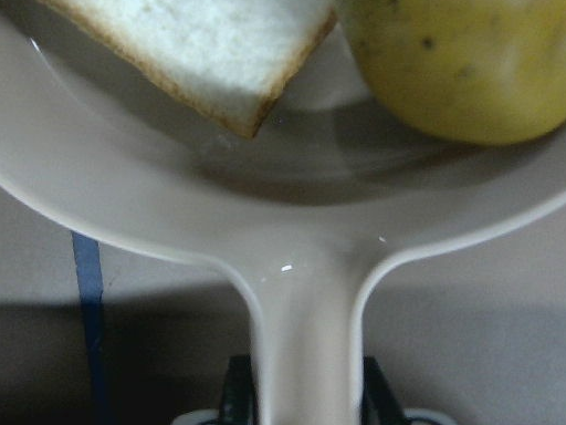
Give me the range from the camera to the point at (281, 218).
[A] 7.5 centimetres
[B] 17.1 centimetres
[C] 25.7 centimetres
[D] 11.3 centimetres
B
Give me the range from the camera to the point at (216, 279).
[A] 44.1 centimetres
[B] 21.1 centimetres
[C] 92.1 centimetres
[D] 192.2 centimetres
B
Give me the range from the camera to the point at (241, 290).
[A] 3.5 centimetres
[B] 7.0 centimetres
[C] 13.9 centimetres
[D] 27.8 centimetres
C
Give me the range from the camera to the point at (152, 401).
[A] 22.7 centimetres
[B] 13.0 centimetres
A
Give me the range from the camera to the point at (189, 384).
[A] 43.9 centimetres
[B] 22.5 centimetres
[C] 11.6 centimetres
B
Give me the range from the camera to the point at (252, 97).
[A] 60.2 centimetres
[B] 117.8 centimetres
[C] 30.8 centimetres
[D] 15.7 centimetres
D
